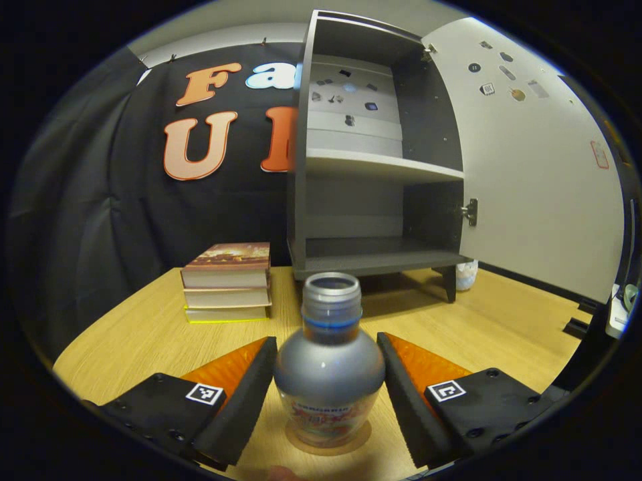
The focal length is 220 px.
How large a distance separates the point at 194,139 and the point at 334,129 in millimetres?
527

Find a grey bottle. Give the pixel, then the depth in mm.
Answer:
[330,364], 86 mm

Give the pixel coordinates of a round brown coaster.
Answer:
(358, 437)

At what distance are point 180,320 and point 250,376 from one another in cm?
38.1

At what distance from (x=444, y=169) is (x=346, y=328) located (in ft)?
1.34

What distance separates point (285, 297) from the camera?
505mm

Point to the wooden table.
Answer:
[150,334]

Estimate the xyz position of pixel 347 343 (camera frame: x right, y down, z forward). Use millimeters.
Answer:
(13, 58, 94)

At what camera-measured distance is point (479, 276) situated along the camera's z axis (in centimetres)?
57.5

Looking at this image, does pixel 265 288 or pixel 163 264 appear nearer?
pixel 265 288

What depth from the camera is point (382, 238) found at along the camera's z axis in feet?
1.95

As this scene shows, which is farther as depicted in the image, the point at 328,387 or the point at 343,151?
the point at 343,151

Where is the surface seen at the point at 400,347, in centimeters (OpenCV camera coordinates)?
(5.1, 7.8, 11.5)

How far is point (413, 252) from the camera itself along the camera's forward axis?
446 mm

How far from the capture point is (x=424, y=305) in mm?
427

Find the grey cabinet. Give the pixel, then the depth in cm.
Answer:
[378,167], 36.2 cm

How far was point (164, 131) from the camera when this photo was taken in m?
0.59

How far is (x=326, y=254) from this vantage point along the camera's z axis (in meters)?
0.44

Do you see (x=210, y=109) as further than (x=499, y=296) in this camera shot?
Yes

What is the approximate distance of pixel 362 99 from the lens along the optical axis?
56.1 cm

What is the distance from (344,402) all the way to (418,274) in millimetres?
630
